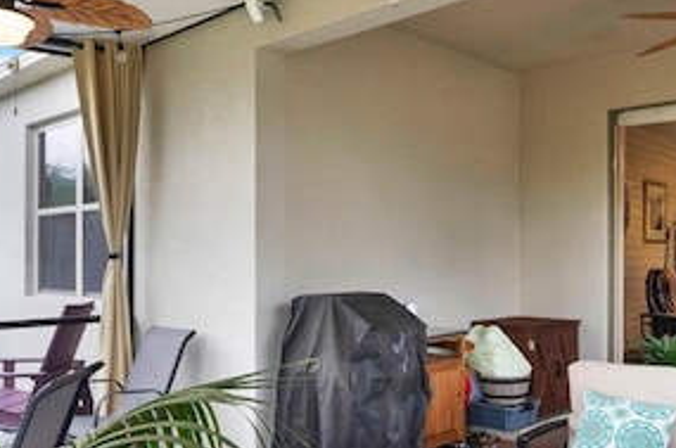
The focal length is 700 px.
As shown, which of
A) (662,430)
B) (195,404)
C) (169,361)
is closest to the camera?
(195,404)

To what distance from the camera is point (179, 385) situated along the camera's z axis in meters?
4.59

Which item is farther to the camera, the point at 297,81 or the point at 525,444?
the point at 297,81

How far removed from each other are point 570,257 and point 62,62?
4592 mm

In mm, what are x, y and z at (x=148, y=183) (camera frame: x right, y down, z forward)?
(-1384, -286, 4990)

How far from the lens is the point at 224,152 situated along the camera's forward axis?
440 centimetres

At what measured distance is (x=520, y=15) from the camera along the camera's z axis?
505 centimetres

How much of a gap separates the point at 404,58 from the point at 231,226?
7.02 feet

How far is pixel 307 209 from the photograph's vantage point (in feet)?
15.6

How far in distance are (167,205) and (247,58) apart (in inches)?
48.7

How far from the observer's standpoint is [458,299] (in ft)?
19.7

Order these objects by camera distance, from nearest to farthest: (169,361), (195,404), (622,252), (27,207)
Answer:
(195,404), (169,361), (27,207), (622,252)

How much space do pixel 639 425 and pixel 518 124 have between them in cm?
425

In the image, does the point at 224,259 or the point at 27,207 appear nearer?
the point at 224,259

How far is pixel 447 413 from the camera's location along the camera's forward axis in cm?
482

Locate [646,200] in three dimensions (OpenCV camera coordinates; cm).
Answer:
(318, -23, 741)

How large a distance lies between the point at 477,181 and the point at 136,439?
5.31 metres

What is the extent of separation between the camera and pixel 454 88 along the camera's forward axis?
6.02 metres

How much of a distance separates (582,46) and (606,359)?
2663mm

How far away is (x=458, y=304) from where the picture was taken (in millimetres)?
5990

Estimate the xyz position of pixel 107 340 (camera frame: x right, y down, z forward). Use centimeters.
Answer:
(-159, 81, 469)

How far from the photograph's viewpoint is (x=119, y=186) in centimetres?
474

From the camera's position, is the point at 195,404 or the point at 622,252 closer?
the point at 195,404
